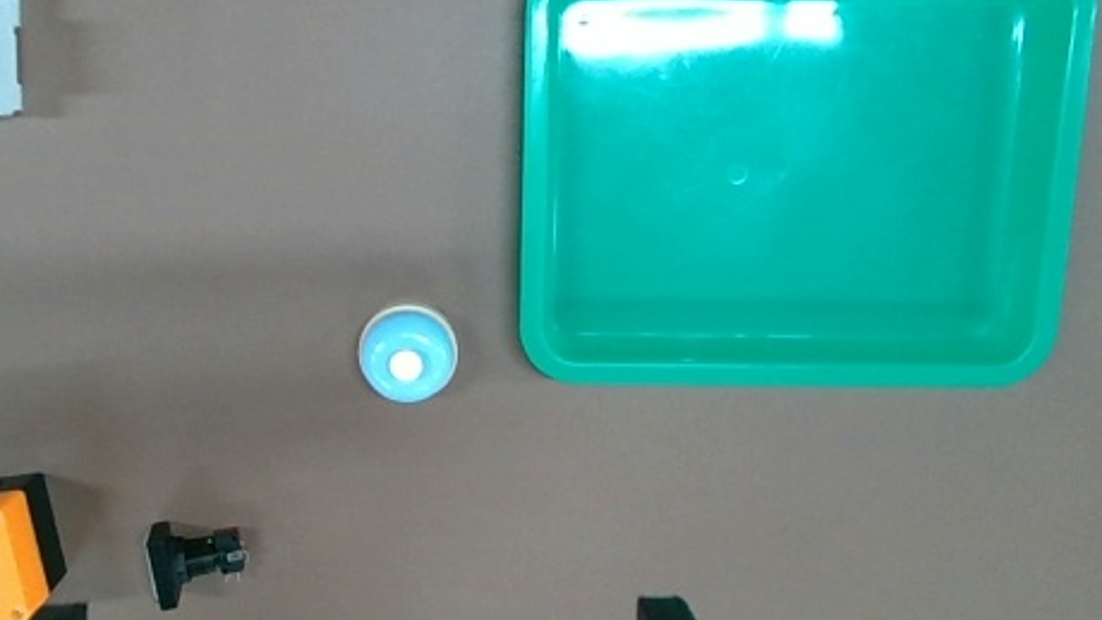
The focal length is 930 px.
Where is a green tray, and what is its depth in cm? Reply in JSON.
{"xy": [798, 168], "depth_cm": 58.0}
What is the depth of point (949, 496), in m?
0.615
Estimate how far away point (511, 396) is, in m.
0.613
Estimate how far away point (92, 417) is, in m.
0.624
